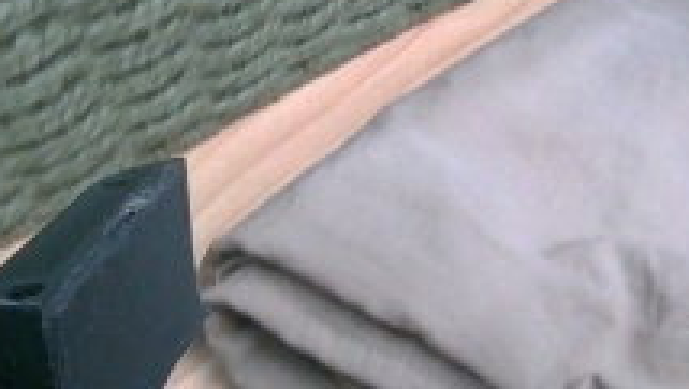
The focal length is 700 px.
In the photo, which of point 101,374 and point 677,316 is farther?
point 677,316

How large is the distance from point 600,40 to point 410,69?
0.061m

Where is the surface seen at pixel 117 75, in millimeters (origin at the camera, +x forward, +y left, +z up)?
(163, 51, 27)

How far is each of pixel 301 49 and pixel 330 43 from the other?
0.013 meters

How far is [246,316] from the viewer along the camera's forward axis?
16.6cm

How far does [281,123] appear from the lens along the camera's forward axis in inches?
8.24

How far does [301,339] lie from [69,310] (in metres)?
0.090

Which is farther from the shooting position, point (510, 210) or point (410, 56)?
point (410, 56)

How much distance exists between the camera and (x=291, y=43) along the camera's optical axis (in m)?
0.199

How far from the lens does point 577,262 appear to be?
0.534ft

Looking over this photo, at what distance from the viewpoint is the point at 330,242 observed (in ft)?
0.515

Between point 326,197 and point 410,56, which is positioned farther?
point 410,56

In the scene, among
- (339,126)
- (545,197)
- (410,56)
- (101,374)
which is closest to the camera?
(101,374)

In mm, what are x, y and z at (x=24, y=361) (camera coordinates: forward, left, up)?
(67, 29, -15)

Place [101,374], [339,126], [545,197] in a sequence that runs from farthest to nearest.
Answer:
[339,126], [545,197], [101,374]

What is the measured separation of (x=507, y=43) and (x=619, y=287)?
8.8 centimetres

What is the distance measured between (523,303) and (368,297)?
0.034 meters

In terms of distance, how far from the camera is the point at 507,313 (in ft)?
0.493

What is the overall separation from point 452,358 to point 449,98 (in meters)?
0.078

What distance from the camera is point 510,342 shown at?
146 mm

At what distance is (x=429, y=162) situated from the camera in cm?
17.4

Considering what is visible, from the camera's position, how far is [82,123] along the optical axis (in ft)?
0.543

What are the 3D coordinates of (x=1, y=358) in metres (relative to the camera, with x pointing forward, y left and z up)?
(0.067, 0.032, -0.015)
